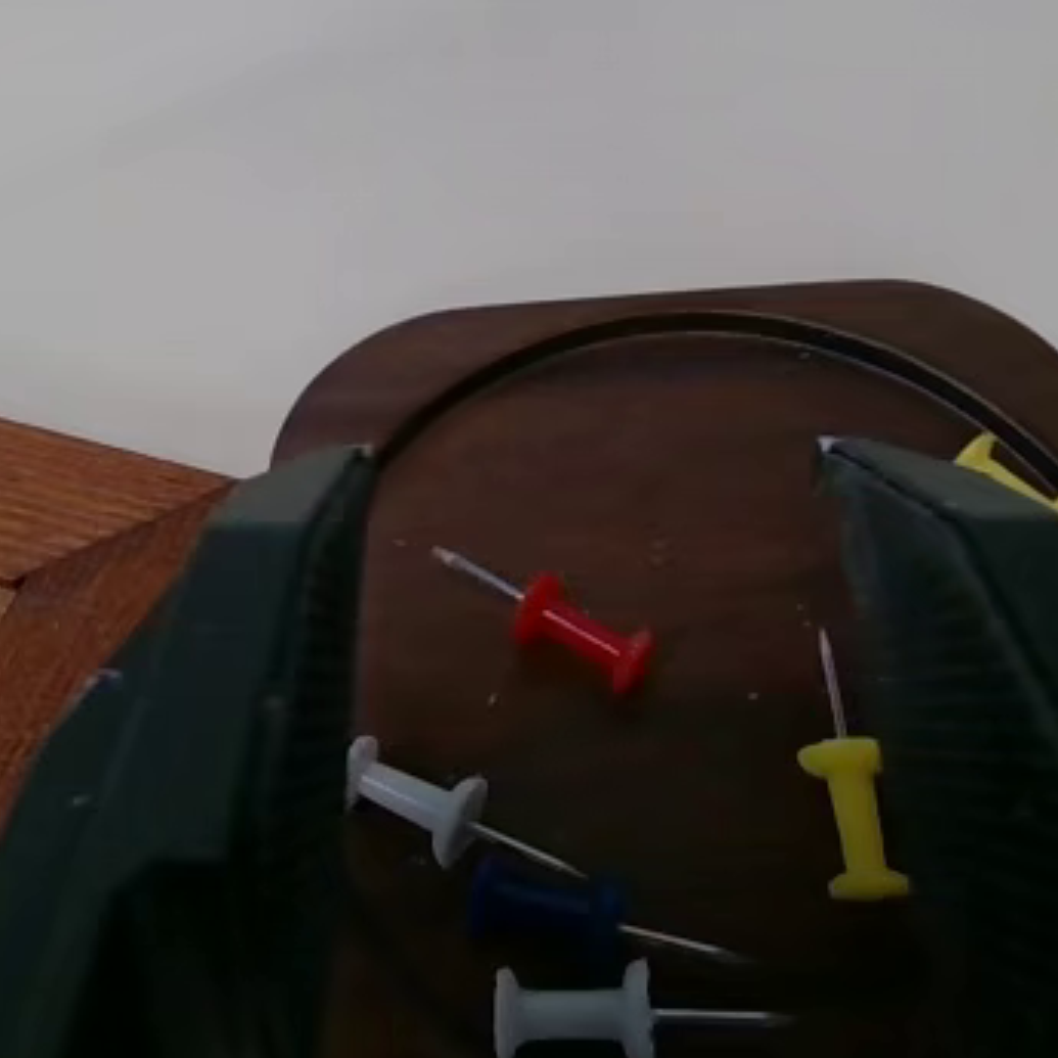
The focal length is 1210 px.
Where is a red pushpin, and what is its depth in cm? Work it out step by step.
Location: (547, 617)
Edges: (438, 549), (643, 672)
Span in pixels = sqrt((643 - 438)^2 + (672 - 549)^2) = 239 px
Actual span ≈ 2.6 cm
Depth = focal length * actual span / span in pixels = 1210 * 2.6 / 239 = 13.2 cm
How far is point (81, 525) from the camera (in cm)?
12.7
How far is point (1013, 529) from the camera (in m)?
0.08
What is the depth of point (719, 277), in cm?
16.3
